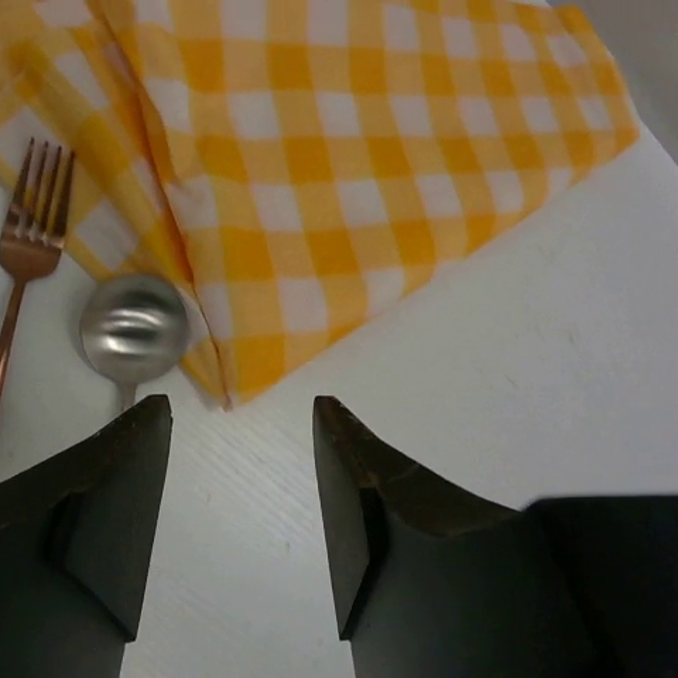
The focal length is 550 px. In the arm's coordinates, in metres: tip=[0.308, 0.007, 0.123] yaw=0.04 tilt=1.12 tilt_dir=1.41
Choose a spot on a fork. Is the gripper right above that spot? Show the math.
Fork: at (30, 247)
Spot straight below the gripper: (160, 427)
Error right in the image ≈ -0.063 m
Error up in the image ≈ 0.078 m
Image right, in the arm's axes = (cos(yaw), sin(yaw)) = (cos(0.04), sin(0.04)) = (0.999, 0.040)
Image up, in the arm's axes = (-sin(yaw), cos(yaw)) = (-0.040, 0.999)
Move = error right · image right + error up · image up = -0.063 · (0.999, 0.040) + 0.078 · (-0.040, 0.999) = (-0.066, 0.075) m
Goal = tip + move = (0.308, 0.007) + (-0.066, 0.075) = (0.242, 0.082) m
Length of the move = √((-0.066)² + 0.075²) = 0.100 m
Lined up (within 0.02 m)? 0.100 ≥ 0.02, so no
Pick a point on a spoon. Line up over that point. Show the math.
Spoon: at (133, 325)
Spot straight below the gripper: (160, 427)
Error right in the image ≈ -0.018 m
Error up in the image ≈ 0.043 m
Image right, in the arm's axes = (cos(yaw), sin(yaw)) = (cos(0.04), sin(0.04)) = (0.999, 0.040)
Image up, in the arm's axes = (-sin(yaw), cos(yaw)) = (-0.040, 0.999)
Move = error right · image right + error up · image up = -0.018 · (0.999, 0.040) + 0.043 · (-0.040, 0.999) = (-0.020, 0.042) m
Goal = tip + move = (0.308, 0.007) + (-0.020, 0.042) = (0.288, 0.049) m
Length of the move = √((-0.020)² + 0.042²) = 0.047 m
Lined up before moving (within 0.02 m)? 0.047 ≥ 0.02, so no
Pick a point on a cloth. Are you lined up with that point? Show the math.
Cloth: at (287, 156)
Spot straight below the gripper: (160, 427)
Error right in the image ≈ 0.056 m
Error up in the image ≈ 0.139 m
Image right, in the arm's axes = (cos(yaw), sin(yaw)) = (cos(0.04), sin(0.04)) = (0.999, 0.040)
Image up, in the arm's axes = (-sin(yaw), cos(yaw)) = (-0.040, 0.999)
Move = error right · image right + error up · image up = 0.056 · (0.999, 0.040) + 0.139 · (-0.040, 0.999) = (0.050, 0.141) m
Goal = tip + move = (0.308, 0.007) + (0.050, 0.141) = (0.358, 0.148) m
Length of the move = √(0.050² + 0.141²) = 0.150 m
Lined up (within 0.02 m)? 0.150 ≥ 0.02, so no
